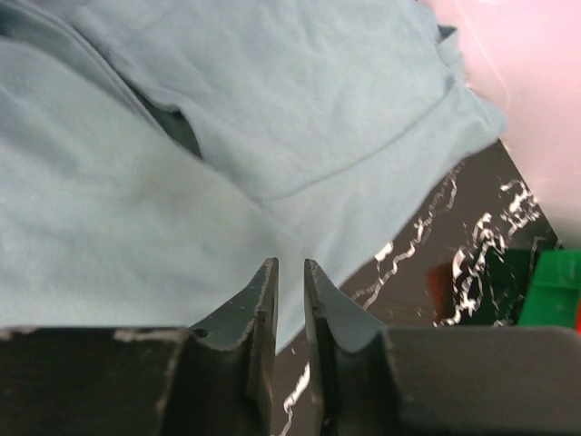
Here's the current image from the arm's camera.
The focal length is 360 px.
- Find the distance between pixel (228, 145) and the camera. (Unit: inches) Round it.
- 7 inches
- depth of pixel (536, 205)
(Unit: inches) Round it.
- 15 inches
- Need the camera-distance difference: pixel (386, 249) minus pixel (73, 137). (Unit: inches) Round it.
- 4 inches
